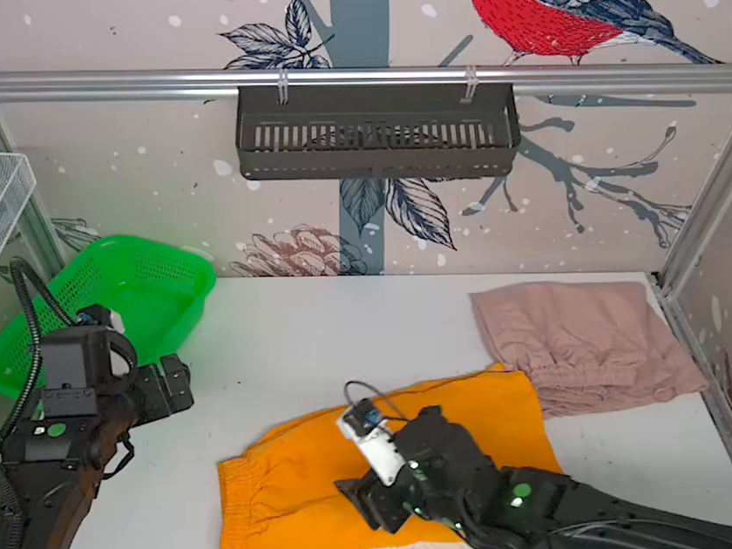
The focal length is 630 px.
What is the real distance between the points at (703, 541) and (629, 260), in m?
0.84
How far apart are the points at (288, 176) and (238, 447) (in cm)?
41.8
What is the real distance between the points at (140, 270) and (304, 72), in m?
0.48
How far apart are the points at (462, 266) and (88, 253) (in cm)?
71.2
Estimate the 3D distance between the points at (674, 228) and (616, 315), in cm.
21.8
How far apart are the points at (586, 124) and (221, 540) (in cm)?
85.5
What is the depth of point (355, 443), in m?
0.69
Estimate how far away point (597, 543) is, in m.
0.52
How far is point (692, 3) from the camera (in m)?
0.88
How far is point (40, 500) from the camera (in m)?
0.50
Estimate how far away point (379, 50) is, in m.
0.94
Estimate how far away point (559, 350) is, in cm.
108.0
